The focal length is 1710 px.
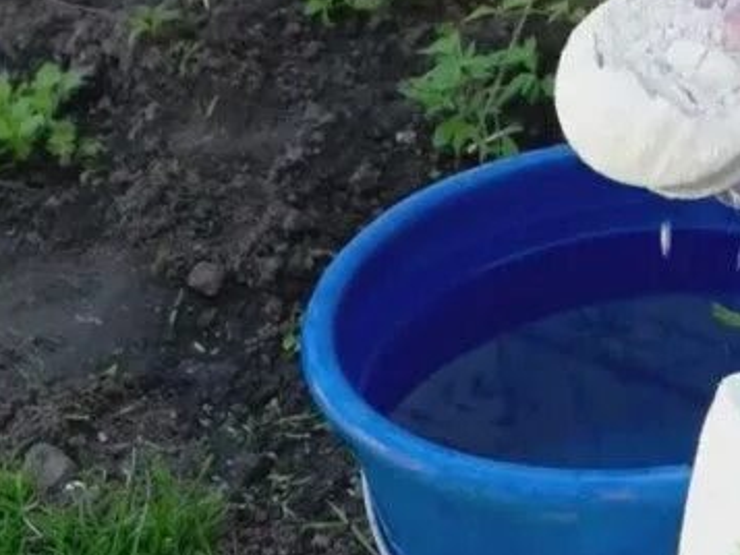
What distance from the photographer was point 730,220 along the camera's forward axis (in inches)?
58.0

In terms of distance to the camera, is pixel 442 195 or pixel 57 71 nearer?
pixel 442 195

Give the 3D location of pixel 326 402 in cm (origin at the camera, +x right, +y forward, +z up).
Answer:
(-3, 119, -9)

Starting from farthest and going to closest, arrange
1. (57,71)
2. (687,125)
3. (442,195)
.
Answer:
(57,71)
(442,195)
(687,125)

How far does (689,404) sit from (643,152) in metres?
0.44

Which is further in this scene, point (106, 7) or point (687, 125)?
point (106, 7)

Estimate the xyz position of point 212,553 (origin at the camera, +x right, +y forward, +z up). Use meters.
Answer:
(-0.15, 1.65, -0.26)

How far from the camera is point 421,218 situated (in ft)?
4.56

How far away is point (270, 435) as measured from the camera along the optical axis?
1.78m

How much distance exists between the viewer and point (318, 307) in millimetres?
1276

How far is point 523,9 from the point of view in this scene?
219 cm

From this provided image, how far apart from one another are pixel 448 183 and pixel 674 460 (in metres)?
0.31

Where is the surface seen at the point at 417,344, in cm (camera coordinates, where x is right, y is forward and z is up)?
(4, 146, -6)

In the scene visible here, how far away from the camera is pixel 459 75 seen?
6.64ft

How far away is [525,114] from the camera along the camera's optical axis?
211cm

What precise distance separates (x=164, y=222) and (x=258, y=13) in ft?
1.43

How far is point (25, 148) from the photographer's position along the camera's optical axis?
2.18m

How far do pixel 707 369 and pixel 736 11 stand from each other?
45cm

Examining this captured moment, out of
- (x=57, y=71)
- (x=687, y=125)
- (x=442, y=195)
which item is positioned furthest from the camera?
(x=57, y=71)

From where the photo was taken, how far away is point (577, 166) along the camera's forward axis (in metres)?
1.42

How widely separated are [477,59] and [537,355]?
0.60 meters

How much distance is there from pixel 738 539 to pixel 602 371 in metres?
0.75
